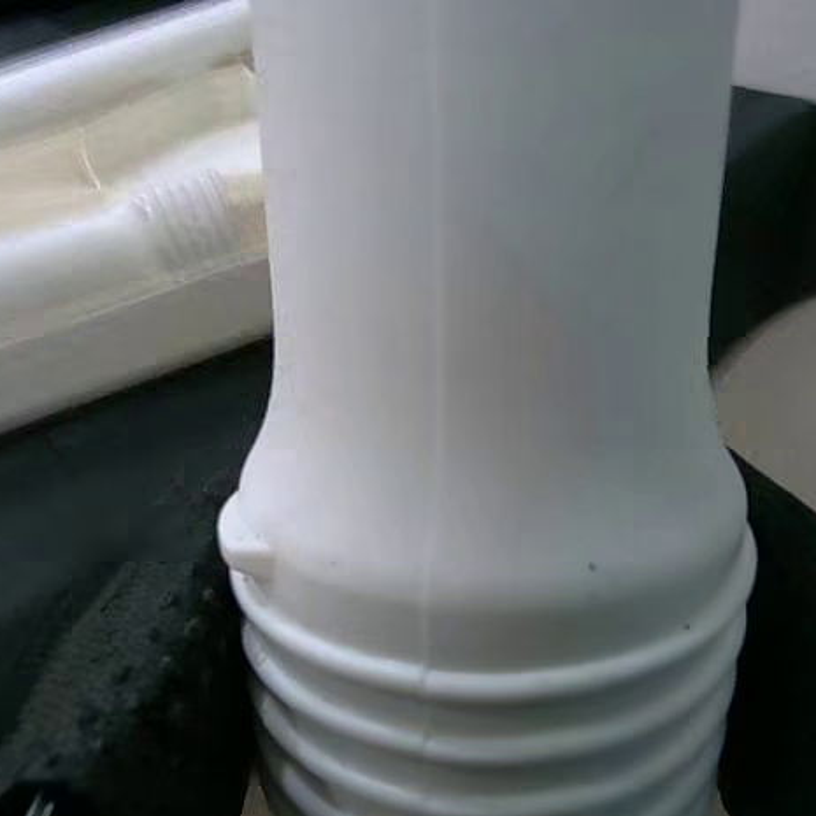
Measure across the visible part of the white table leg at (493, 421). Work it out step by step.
Physical span ≈ 4.1 cm
Endpoints: (264, 421), (715, 421)
Span in the image = 715 − 264 = 451 px
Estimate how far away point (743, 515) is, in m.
0.066
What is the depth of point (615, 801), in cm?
5.8
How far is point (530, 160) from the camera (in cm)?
5.9
